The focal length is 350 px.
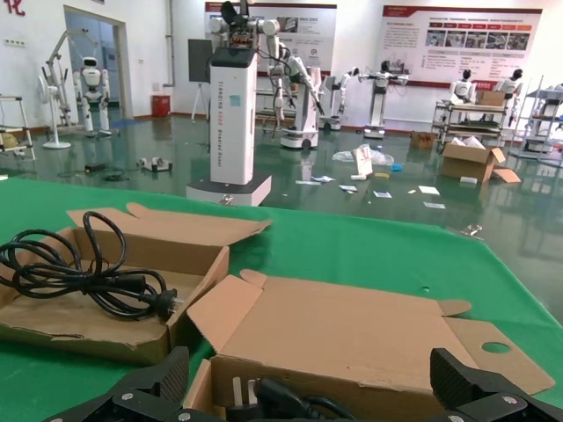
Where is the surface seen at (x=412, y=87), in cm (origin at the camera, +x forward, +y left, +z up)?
(616.9, -231.7, 226.4)

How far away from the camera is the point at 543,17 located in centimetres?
554.2

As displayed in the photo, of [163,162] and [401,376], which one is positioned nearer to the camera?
[401,376]

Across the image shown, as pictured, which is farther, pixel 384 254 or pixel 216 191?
pixel 216 191

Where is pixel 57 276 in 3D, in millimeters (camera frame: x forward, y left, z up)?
(404, 268, -75)

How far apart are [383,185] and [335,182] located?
1.713 feet

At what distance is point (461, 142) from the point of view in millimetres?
4307

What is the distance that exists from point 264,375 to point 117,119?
24.681 ft

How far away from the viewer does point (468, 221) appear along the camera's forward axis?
2.931m

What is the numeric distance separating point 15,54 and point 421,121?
21.534 ft

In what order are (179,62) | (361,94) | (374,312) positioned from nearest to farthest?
(374,312) → (361,94) → (179,62)

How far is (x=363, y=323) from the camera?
384 millimetres

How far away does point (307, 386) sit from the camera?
0.278 meters

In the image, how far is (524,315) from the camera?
46.3 cm

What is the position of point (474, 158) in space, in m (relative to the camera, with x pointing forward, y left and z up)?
(4.173, -2.332, 0.665)

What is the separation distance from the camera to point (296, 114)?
5.083 meters

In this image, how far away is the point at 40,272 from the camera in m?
0.401

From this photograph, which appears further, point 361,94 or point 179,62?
point 179,62

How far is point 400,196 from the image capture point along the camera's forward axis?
11.395 feet

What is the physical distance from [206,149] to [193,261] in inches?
196.77

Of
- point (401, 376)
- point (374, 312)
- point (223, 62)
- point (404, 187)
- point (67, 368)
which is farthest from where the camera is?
point (404, 187)

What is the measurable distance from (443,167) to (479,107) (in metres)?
1.691

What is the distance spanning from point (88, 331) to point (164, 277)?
0.132m
